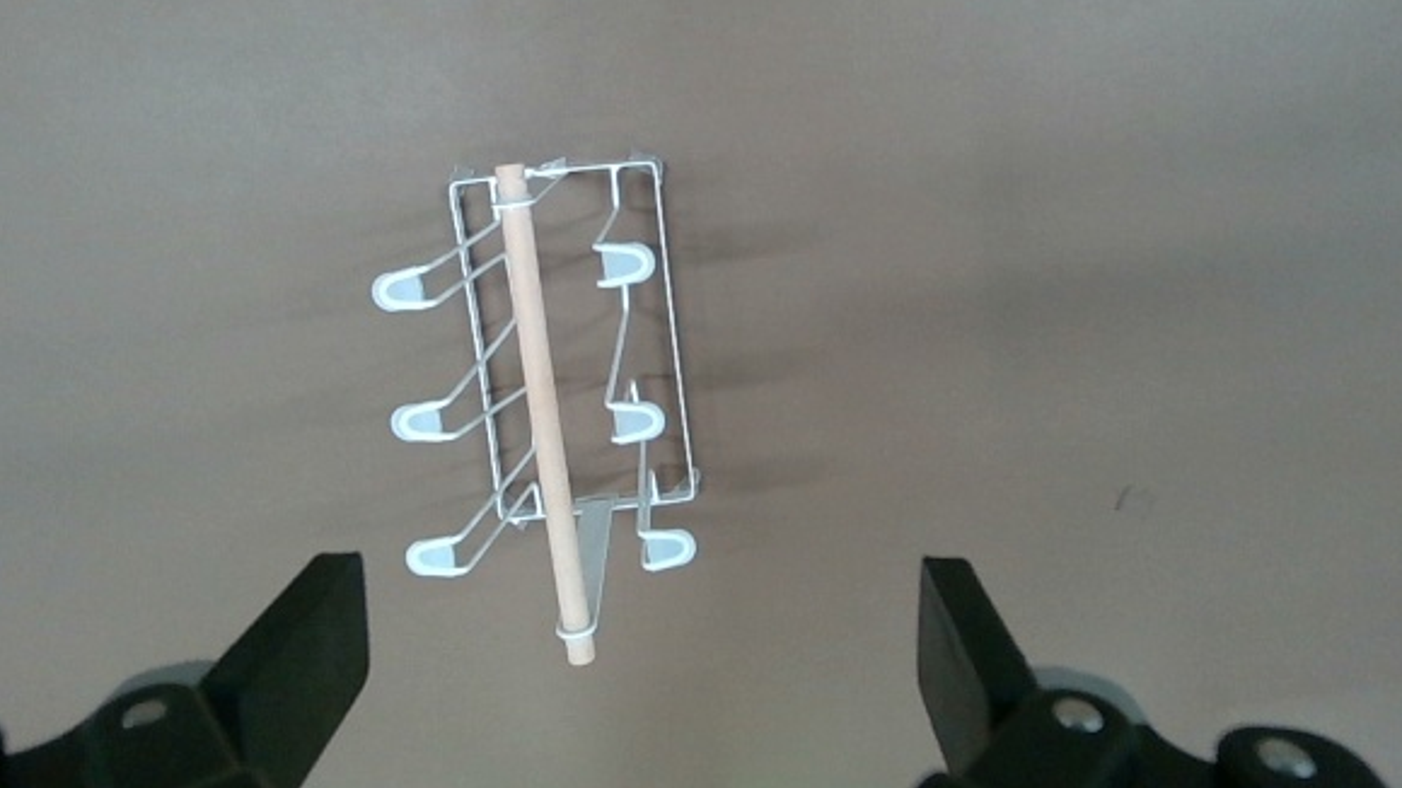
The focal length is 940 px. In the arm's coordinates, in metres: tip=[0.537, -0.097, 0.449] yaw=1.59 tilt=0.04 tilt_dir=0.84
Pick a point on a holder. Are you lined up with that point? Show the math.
Holder: pixel (545, 407)
Spot straight below the gripper: (664, 273)
Gap right in the picture: about -0.056 m
Gap up in the picture: about -0.039 m
Picture right, in the arm's axes = (cos(yaw), sin(yaw)) = (cos(1.59), sin(1.59)) = (-0.019, 1.000)
Picture up, in the arm's axes = (-sin(yaw), cos(yaw)) = (-1.000, -0.019)
Move = gap right * picture right + gap up * picture up = -0.056 * (-0.019, 1.000) + (-0.039) * (-1.000, -0.019) = (0.040, -0.055) m
Goal = tip + move = (0.537, -0.097) + (0.040, -0.055) = (0.577, -0.152) m
Distance to move = sqrt(0.040^2 + (-0.055)^2) = 0.068 m
Lined up (within 0.02 m)? 0.068 >= 0.02, so no
